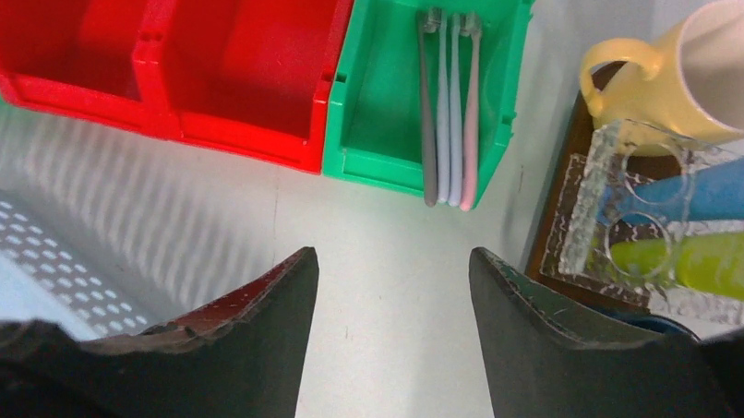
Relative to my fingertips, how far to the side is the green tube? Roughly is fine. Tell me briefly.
Looks like 17cm to the right.

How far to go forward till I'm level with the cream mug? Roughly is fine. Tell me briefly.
The cream mug: 12cm.

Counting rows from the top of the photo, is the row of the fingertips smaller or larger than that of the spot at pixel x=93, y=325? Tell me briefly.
The row number is smaller for the fingertips.

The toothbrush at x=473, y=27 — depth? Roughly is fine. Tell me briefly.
It's 33cm away.

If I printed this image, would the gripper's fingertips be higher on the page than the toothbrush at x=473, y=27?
No.

